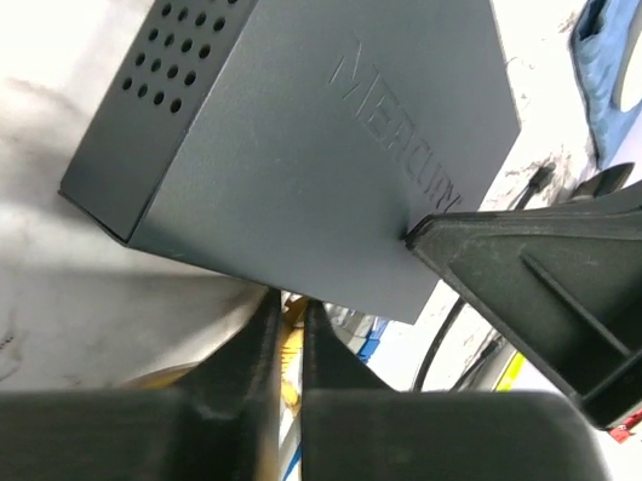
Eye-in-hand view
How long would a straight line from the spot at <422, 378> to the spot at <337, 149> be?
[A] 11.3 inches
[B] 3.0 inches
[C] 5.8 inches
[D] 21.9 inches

A

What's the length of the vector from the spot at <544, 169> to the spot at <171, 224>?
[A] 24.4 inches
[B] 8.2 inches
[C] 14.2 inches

C

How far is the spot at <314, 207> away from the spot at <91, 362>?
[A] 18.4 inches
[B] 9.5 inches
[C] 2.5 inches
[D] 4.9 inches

C

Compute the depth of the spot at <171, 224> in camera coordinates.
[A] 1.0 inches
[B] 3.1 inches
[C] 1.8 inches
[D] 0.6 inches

B

